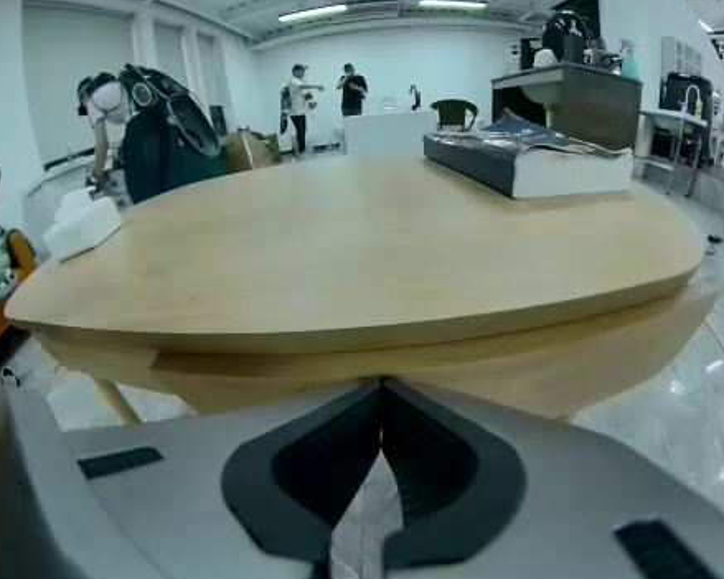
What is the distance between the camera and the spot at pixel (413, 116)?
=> Around 1.58 m.
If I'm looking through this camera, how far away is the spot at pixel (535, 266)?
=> Roughly 0.11 m from the viewpoint.
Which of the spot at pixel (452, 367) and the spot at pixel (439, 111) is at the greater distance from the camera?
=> The spot at pixel (439, 111) is further.
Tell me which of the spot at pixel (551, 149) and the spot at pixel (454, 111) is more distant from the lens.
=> The spot at pixel (454, 111).
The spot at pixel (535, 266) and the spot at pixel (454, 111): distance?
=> They're about 2.59 m apart.
